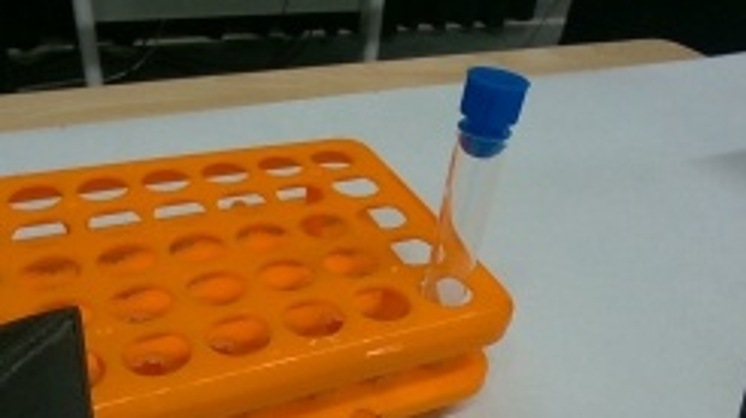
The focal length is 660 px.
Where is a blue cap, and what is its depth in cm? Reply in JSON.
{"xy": [495, 89], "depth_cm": 16.4}
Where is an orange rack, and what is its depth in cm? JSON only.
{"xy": [231, 258], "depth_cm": 21.2}
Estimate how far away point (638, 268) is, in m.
0.32
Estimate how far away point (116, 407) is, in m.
0.16
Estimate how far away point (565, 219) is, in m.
0.34
